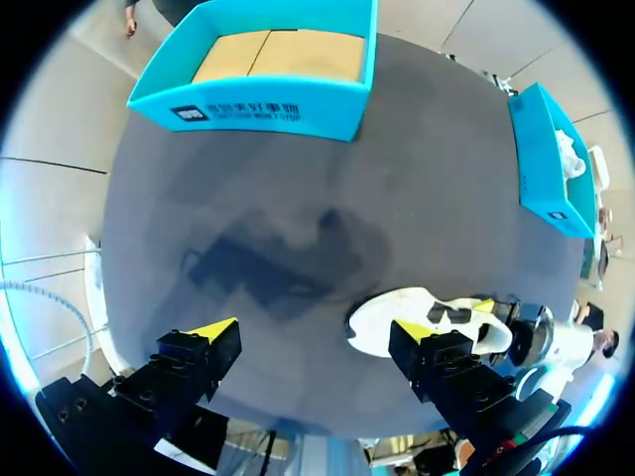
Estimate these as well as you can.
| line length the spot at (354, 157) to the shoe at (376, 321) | 25 cm. |
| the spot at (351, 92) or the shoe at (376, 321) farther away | The shoe at (376, 321). |
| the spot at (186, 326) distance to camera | 34 cm. |
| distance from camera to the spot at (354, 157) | 31 cm. |
